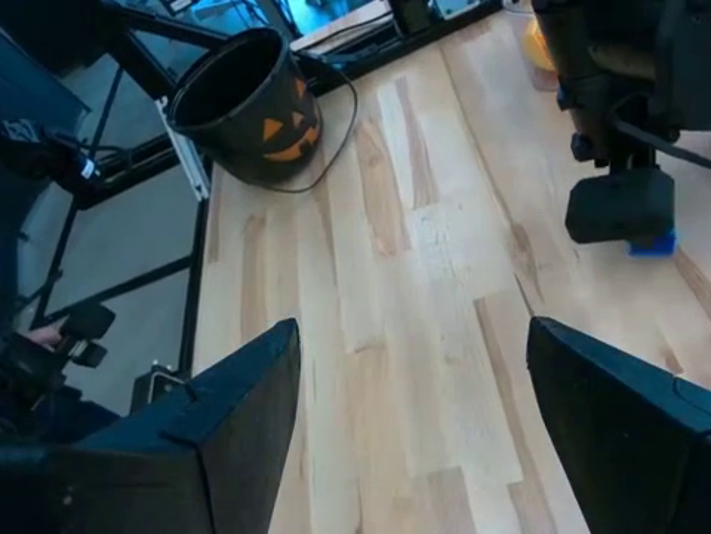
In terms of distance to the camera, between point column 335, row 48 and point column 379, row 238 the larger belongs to point column 335, row 48.
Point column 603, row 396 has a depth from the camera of 7.6 cm.
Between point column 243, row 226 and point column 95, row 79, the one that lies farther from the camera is point column 95, row 79.
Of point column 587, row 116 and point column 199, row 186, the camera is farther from point column 199, row 186.
